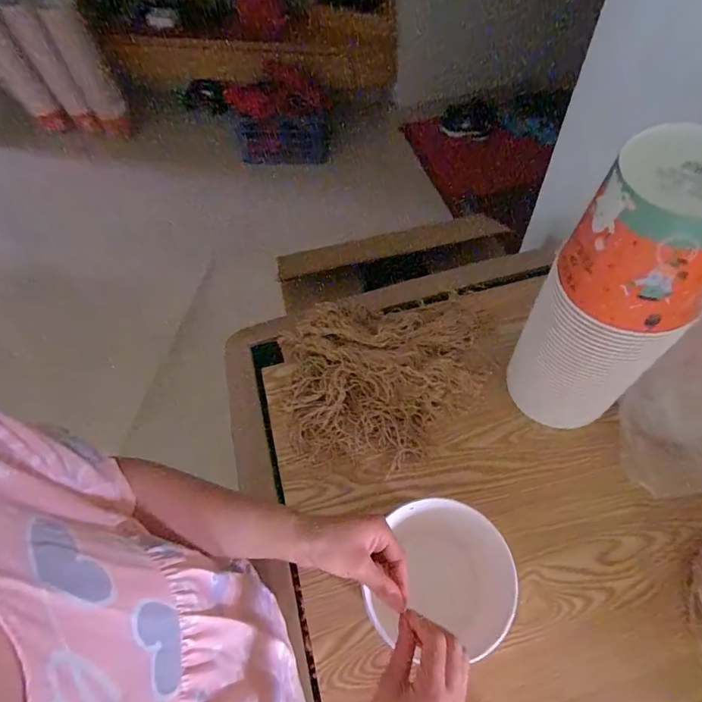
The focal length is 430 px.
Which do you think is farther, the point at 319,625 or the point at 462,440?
the point at 462,440

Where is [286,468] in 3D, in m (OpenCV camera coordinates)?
(-0.095, 0.182, 0.646)

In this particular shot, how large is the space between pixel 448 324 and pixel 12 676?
2.096 feet

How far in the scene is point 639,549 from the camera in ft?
1.73

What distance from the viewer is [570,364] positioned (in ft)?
1.86

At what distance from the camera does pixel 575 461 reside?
0.60 meters

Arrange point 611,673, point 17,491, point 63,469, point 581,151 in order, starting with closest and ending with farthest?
point 17,491
point 63,469
point 611,673
point 581,151

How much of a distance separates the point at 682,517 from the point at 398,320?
1.622ft

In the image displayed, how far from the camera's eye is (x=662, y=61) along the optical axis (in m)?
0.82

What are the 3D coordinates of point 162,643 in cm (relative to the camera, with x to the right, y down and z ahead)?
(-12.1, 19.1, 27.3)

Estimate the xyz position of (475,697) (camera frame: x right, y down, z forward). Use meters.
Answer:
(0.150, 0.414, 0.470)

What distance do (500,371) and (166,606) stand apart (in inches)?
22.11

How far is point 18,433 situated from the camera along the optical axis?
0.30 meters

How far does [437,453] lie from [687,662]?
0.39 metres

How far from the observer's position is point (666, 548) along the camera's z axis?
0.52 meters

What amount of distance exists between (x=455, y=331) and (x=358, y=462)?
0.27 meters

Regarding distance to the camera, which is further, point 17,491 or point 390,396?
point 390,396

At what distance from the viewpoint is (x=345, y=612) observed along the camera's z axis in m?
0.53

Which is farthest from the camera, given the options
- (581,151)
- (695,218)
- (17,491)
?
(581,151)

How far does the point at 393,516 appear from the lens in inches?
18.66

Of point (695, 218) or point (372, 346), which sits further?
point (372, 346)

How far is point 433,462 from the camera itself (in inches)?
24.44

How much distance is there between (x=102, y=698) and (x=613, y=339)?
590 millimetres
